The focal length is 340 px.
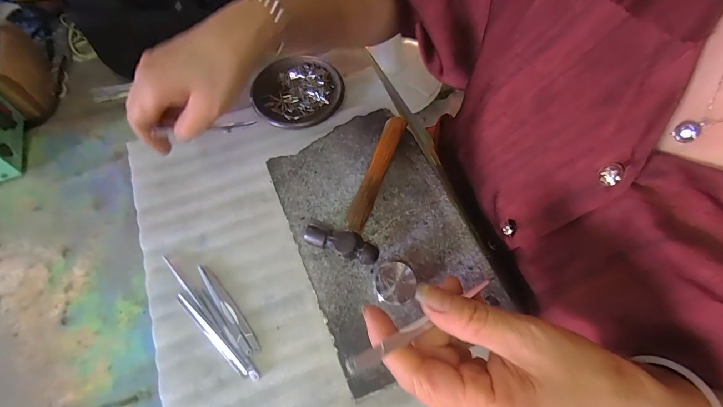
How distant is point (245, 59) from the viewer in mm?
267

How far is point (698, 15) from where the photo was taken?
0.152 m

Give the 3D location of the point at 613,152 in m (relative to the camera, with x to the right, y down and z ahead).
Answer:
(0.152, -0.031, 0.206)

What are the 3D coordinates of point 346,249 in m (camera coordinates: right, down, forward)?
(-0.013, 0.038, 0.283)

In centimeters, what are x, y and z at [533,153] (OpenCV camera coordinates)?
(12.2, -3.6, 24.3)

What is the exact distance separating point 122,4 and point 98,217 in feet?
0.808

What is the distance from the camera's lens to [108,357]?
322 mm

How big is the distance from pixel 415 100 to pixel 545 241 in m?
0.923

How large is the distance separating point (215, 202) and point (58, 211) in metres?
0.176

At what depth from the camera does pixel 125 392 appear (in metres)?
0.310

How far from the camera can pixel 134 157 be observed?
0.401 meters

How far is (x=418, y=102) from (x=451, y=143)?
2.412 feet

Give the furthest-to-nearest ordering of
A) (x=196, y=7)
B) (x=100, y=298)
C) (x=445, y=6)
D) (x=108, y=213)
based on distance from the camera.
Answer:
(x=196, y=7), (x=108, y=213), (x=100, y=298), (x=445, y=6)

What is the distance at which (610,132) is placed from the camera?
205 millimetres

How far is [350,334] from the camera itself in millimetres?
275

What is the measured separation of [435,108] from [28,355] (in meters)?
1.081

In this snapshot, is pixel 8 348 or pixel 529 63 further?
pixel 8 348

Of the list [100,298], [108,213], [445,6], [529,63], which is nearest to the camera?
[529,63]

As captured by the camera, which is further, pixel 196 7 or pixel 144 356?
pixel 196 7

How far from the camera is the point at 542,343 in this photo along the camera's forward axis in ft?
0.541

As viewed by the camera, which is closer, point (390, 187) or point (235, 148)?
point (390, 187)

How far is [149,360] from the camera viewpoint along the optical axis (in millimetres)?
320

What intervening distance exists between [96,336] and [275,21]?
13.21 inches
